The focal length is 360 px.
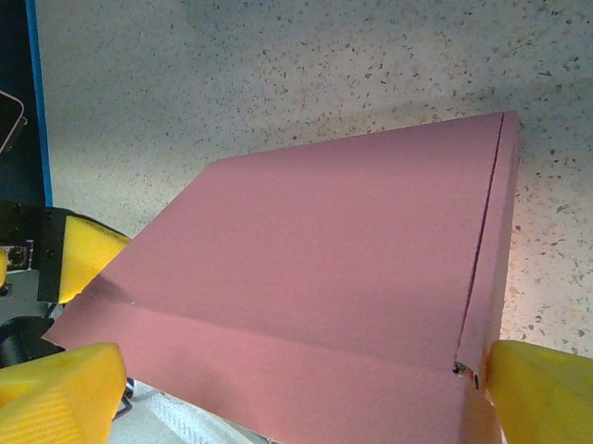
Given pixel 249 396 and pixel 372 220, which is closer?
pixel 249 396

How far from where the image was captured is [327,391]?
9.3 cm

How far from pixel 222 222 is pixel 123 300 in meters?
0.056

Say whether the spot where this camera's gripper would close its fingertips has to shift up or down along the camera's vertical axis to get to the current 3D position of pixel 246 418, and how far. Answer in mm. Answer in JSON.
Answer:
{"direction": "down", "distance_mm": 19}

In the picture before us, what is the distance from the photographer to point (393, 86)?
222mm

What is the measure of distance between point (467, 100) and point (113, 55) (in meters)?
0.423

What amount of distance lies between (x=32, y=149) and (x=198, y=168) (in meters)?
0.518

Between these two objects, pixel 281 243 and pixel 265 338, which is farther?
pixel 281 243

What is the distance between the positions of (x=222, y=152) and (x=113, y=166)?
0.225 m

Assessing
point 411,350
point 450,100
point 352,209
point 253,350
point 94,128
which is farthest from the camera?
point 94,128

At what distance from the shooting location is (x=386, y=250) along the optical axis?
4.61 inches

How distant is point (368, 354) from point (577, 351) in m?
0.150

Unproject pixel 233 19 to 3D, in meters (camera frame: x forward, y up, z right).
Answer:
(0.302, 0.173, -0.054)

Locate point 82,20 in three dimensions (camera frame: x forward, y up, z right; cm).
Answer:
(48.0, 27.5, -28.8)

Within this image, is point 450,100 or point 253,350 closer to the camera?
point 253,350

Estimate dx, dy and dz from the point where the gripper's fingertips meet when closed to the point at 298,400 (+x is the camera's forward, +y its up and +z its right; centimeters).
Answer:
(0.2, -1.2, -0.1)

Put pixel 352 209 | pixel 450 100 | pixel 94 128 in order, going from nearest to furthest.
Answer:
pixel 352 209 → pixel 450 100 → pixel 94 128

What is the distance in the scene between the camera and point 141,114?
1.355 ft

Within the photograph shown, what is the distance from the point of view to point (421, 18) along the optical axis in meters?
0.206

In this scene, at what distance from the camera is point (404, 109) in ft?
0.719

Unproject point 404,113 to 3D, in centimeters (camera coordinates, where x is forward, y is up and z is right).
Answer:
(21.9, 6.8, 6.5)

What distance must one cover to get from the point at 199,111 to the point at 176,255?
0.706ft

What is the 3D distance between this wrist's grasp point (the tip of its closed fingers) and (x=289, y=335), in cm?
1.7

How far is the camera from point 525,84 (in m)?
0.179

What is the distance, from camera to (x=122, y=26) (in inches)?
16.38

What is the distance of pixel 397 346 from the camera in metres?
0.092

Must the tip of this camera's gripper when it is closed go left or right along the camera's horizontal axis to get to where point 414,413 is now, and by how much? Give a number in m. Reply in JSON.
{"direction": "right", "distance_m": 0.025}
